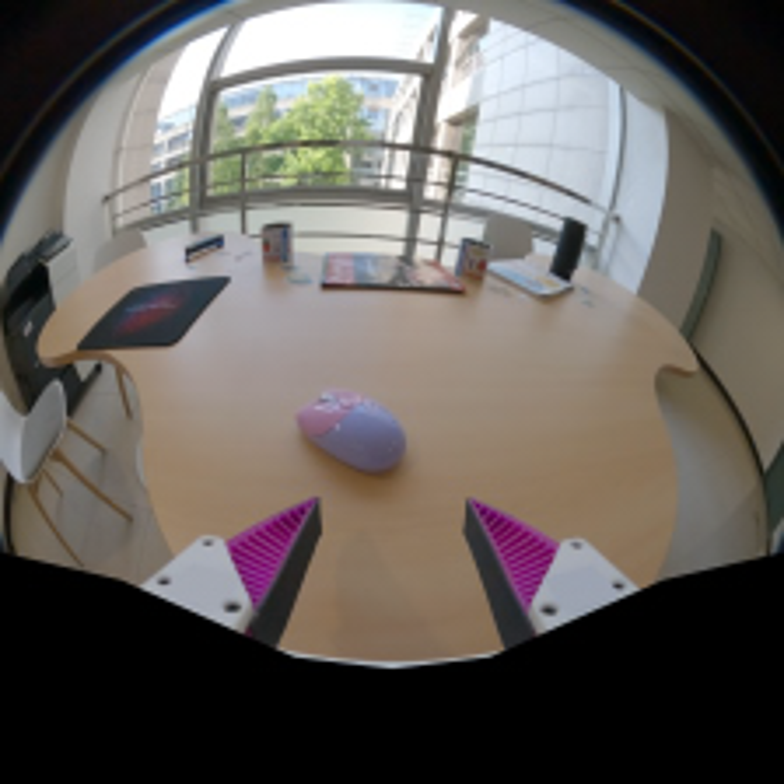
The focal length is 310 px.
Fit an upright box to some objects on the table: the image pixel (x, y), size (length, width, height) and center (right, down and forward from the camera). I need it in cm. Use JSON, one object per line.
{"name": "purple pink computer mouse", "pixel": [355, 428], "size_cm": [9.1, 5.1, 4.0], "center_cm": [-3.5, 3.5, 25.7]}

